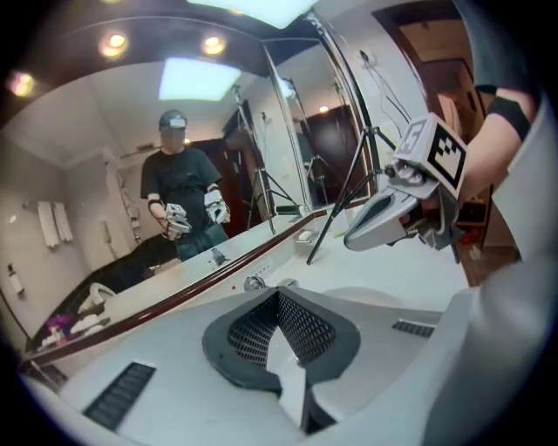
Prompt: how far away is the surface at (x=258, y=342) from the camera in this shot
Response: Its depth is about 7.4 cm.

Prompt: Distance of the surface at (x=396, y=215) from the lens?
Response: It's roughly 11.5 cm from the lens.

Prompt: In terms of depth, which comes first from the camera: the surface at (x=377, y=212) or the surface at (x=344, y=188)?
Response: The surface at (x=377, y=212), it seems.

